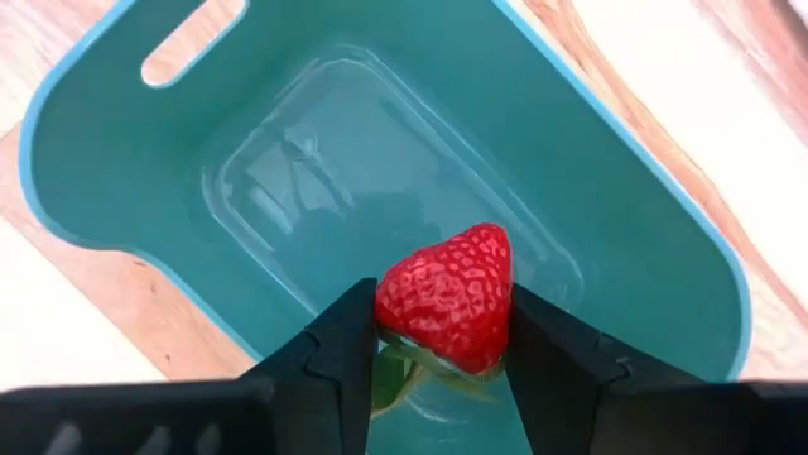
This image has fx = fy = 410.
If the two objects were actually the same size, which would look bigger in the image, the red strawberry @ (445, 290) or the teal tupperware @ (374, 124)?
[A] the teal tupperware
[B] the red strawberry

B

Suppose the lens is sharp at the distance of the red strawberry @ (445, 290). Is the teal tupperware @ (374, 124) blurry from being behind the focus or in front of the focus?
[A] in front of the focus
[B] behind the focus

B

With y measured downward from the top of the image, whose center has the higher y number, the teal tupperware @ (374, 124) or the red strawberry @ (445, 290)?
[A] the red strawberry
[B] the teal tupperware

A

